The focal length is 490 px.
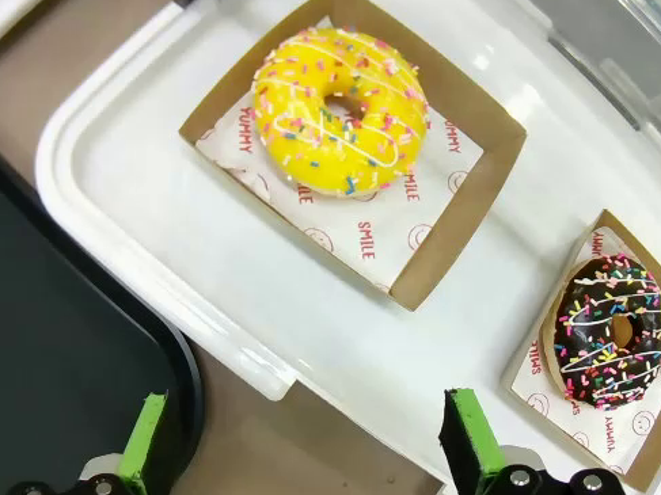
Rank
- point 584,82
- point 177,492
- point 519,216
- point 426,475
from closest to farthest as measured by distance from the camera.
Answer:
1. point 177,492
2. point 426,475
3. point 519,216
4. point 584,82

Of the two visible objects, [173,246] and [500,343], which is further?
[500,343]

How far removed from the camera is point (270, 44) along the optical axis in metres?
0.247

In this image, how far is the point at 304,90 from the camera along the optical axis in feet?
0.752

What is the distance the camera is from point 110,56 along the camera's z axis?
25.4 cm

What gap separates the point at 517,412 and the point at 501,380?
2.4 cm

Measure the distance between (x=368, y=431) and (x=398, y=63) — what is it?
0.628 ft

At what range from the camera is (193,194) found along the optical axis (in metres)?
0.246

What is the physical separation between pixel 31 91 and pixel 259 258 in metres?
0.170

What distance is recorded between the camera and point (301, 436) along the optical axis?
244 mm

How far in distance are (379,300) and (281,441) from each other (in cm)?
9.1

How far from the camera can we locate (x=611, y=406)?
0.247 m

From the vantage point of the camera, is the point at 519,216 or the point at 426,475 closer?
the point at 426,475

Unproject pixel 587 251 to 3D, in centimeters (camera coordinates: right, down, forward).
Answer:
(15.4, 0.2, 26.8)

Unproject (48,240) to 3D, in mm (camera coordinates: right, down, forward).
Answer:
(-149, -4, 230)

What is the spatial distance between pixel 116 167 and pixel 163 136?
3.0 cm

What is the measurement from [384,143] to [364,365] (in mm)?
114

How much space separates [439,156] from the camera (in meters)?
0.273

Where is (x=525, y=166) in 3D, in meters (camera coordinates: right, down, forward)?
(0.124, -0.052, 0.292)

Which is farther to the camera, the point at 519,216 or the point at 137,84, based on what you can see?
the point at 519,216

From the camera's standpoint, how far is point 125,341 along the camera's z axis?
231 millimetres

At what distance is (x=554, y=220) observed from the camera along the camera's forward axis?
290 mm

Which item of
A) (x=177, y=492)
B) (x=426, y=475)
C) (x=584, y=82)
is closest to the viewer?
(x=177, y=492)
